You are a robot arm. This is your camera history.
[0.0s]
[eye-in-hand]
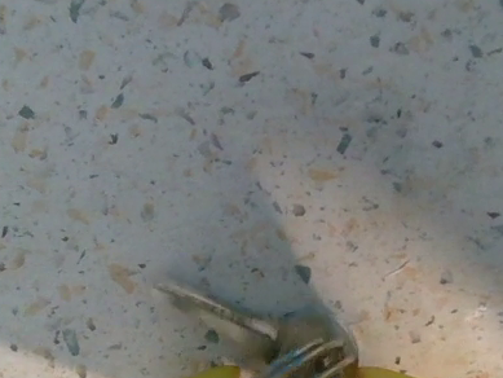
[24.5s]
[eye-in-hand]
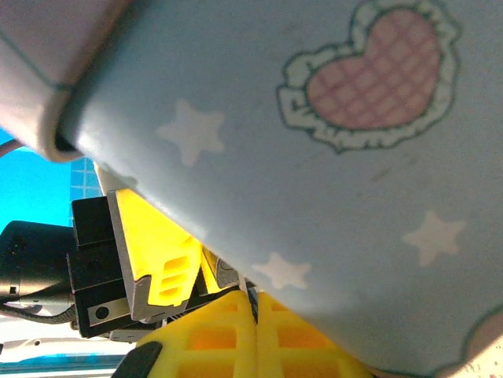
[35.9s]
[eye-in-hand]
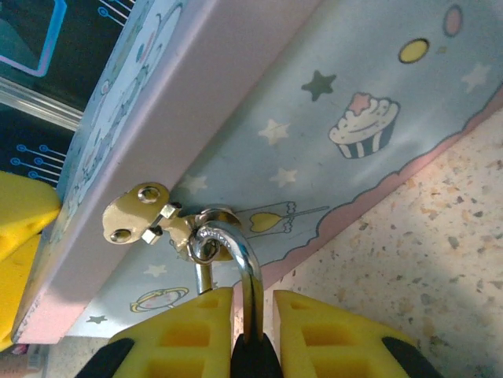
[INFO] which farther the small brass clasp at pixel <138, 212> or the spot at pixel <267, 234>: spot at pixel <267, 234>
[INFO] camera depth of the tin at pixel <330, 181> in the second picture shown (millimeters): 40
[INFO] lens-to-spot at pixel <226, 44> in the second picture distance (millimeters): 37
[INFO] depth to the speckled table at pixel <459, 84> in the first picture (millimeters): 84
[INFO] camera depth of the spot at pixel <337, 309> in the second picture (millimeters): 49
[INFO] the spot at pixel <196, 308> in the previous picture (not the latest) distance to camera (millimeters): 163
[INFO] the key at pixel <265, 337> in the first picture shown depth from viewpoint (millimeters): 92
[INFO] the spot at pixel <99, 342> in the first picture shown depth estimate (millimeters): 97
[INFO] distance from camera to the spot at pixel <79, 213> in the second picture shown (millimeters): 155
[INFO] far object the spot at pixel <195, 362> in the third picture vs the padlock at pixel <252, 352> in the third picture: padlock at pixel <252, 352> in the third picture
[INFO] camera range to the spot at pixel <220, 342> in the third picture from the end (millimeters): 94
